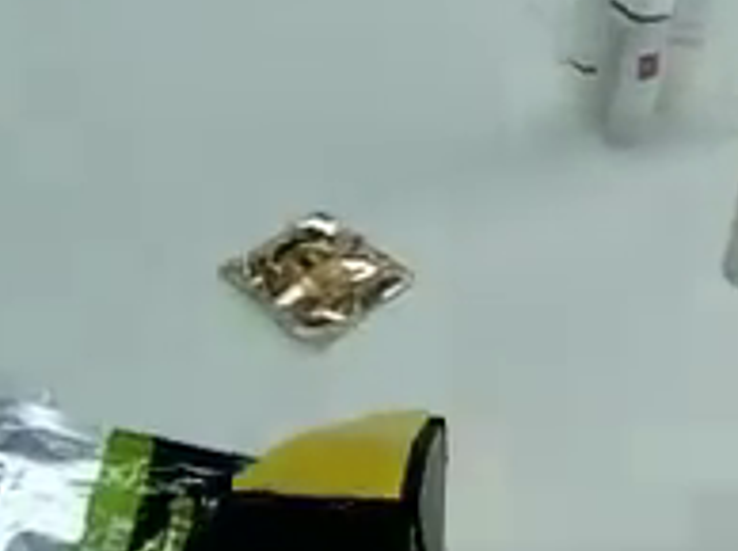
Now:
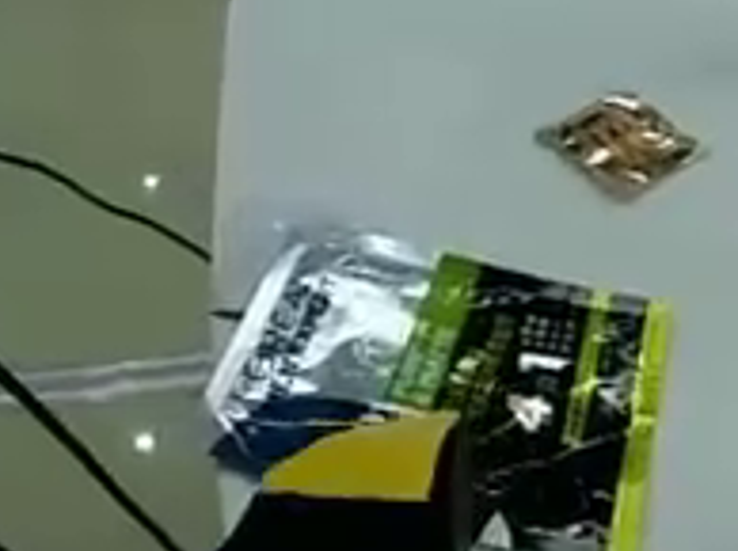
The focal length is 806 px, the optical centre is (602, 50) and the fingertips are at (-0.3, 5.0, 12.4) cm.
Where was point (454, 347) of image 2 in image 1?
[129, 540]
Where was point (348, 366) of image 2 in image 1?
out of view
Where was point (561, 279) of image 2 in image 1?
[245, 449]
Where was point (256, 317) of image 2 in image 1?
out of view
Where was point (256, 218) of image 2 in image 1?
out of view
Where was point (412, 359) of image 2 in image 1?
out of view
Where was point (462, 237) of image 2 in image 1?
[133, 406]
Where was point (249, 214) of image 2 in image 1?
out of view
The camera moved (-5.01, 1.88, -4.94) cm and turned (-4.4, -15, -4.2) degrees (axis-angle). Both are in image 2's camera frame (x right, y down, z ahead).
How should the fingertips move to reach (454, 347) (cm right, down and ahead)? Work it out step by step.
Same point in image 1: (129, 540)
Lens distortion: too large to triangulate
Depth by eye ≈ 28.0 cm
Right of the camera ≈ -5.5 cm
Down from the camera ≈ 11.0 cm
From the fingertips = (right, down, depth) - fingertips = (-5.5, 11.0, 28.0) - (-0.3, 5.0, 12.4) = (-5.2, 6.0, 15.6) cm
Between the fingers? no
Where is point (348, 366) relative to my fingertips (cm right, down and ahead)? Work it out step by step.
Same point in image 1: out of view, so can't triangulate
Depth by eye ≈ 26.4 cm
Right of the camera ≈ -9.2 cm
Down from the camera ≈ 11.4 cm
From the fingertips = (right, down, depth) - fingertips = (-9.2, 11.4, 26.4) - (-0.3, 5.0, 12.4) = (-8.9, 6.4, 14.0) cm
Between the fingers? no
